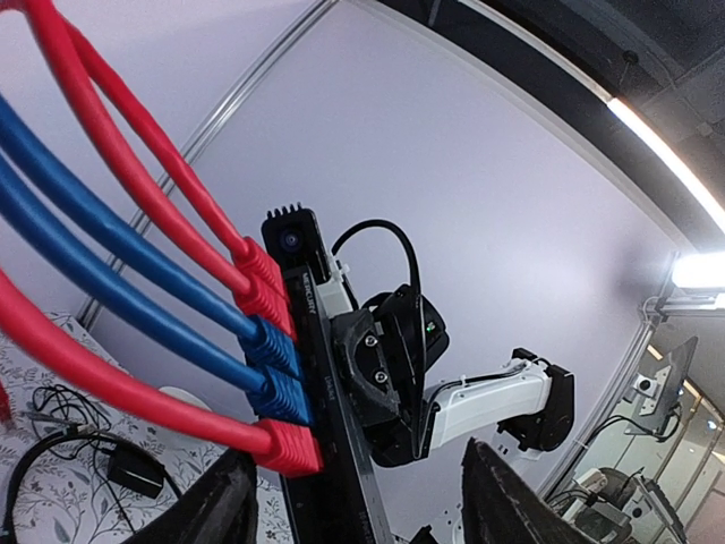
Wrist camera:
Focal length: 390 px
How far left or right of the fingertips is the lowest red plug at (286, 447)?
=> 1.7 centimeters left
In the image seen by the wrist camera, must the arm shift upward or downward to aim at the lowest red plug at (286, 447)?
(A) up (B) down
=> (A) up
